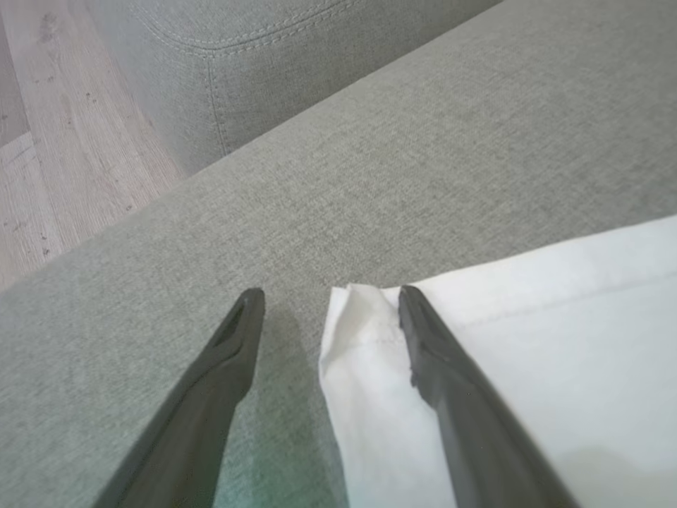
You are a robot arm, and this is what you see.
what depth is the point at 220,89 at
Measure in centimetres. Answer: The depth is 25.0 cm.
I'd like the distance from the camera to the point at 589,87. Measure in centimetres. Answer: 13.5 cm or so.
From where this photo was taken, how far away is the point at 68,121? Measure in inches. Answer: It's about 27.6 in away.
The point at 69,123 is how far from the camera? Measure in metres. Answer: Around 0.698 m.
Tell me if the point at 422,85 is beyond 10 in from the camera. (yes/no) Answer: no
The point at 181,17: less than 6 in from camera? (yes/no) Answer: no
